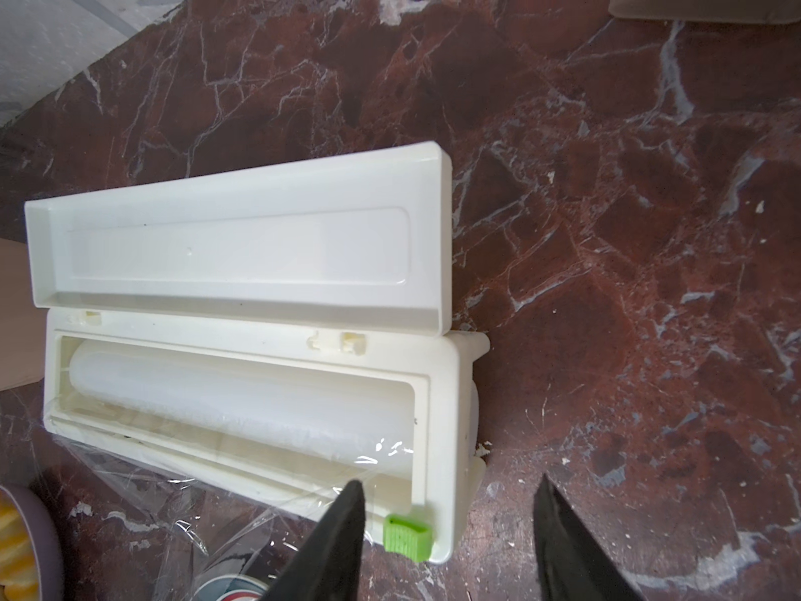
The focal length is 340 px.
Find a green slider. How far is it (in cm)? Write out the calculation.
Location: (408, 539)
Endpoints: (383, 531), (433, 545)
Span in pixels = sqrt((433 - 383)**2 + (545 - 531)**2) = 52 px
Physical span ~ 2.2 cm
Depth = focal length * physical span / span in pixels = 340 * 2.2 / 52 = 14.4 cm
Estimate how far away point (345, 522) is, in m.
0.077
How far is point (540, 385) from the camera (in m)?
0.205
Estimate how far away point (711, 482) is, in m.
0.175
